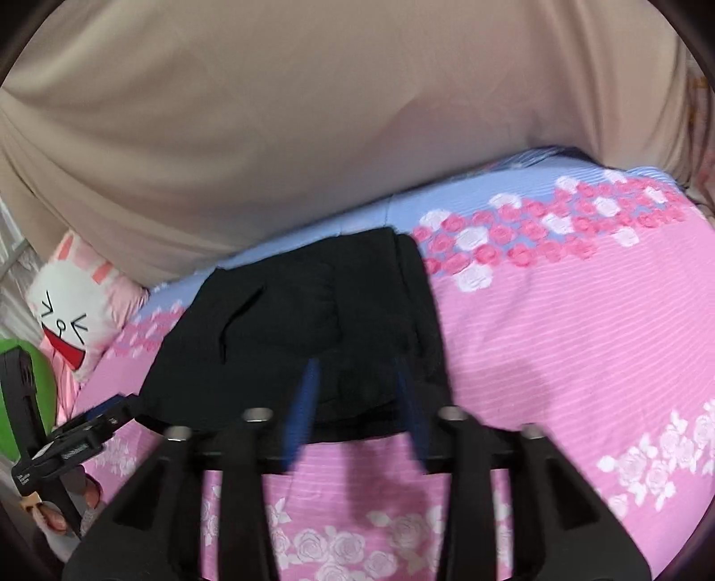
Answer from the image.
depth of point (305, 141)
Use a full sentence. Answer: The z-distance from the camera to point (305, 141) is 27.7cm.
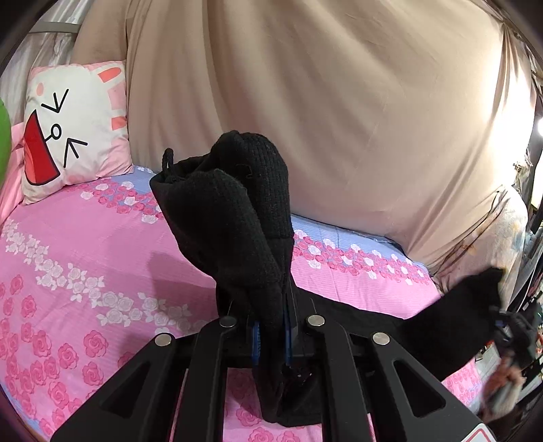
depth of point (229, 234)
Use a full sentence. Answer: The z-distance from the camera to point (229, 234) is 7.1cm.
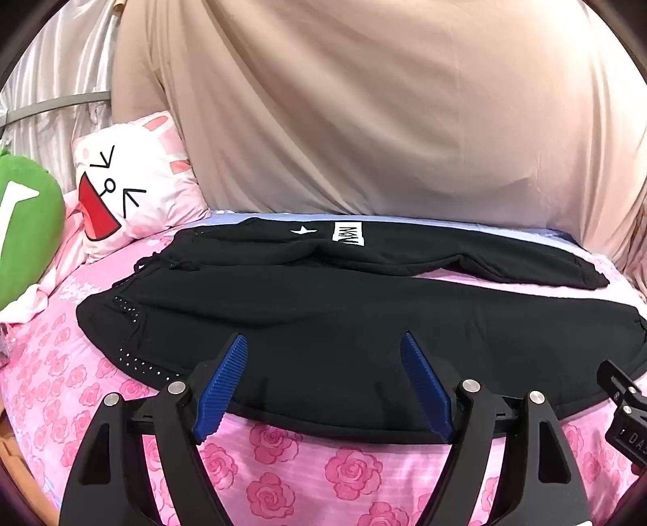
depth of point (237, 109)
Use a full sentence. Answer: The z-distance from the camera to point (237, 109) is 43.6cm.
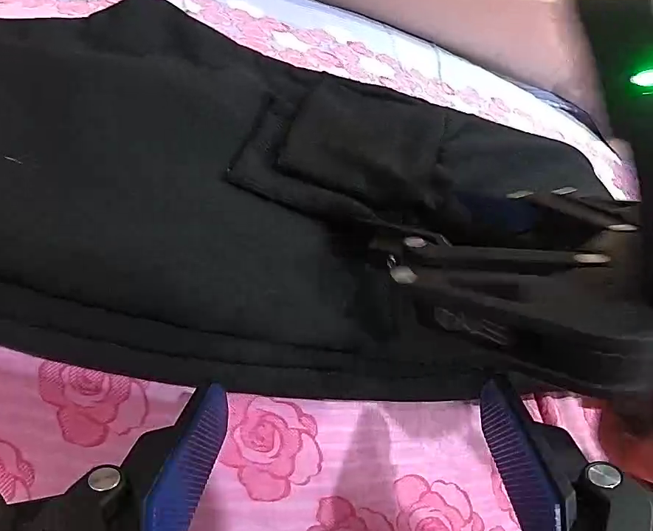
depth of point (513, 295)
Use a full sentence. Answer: The z-distance from the camera to point (513, 295) is 11.9cm.
